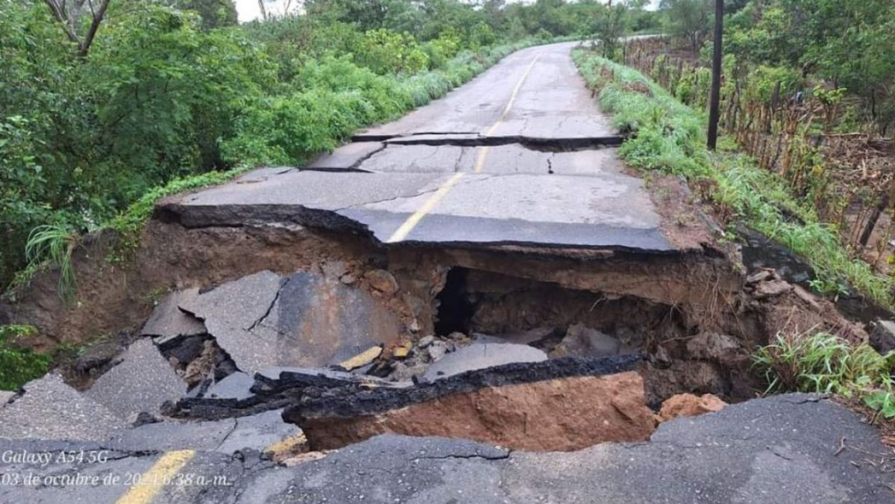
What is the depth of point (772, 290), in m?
5.371
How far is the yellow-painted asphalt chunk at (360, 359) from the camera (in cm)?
526.6
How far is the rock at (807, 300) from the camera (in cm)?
549.8
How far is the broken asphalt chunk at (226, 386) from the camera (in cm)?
462.9
